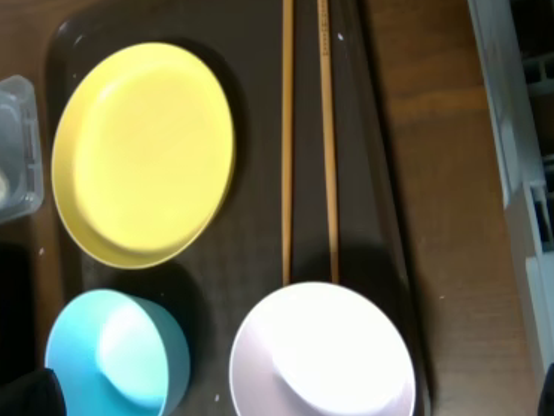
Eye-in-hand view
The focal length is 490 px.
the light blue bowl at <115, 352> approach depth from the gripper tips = 25.7 centimeters
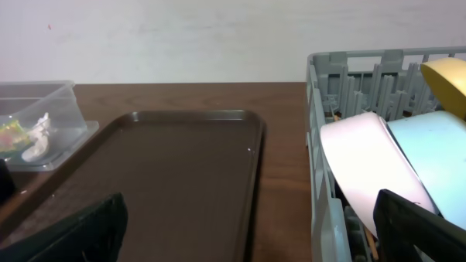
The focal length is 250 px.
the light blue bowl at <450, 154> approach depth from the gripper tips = 8.2 centimeters
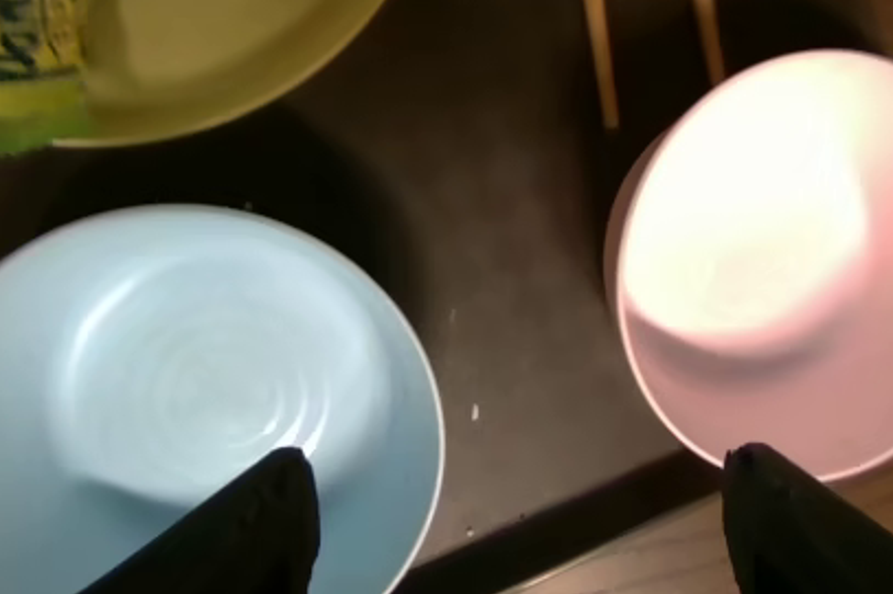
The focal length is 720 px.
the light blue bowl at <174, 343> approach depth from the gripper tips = 10.1 centimeters
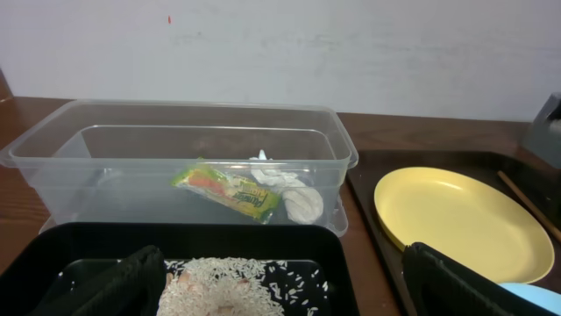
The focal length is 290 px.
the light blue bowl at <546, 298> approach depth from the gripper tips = 7.7 centimeters
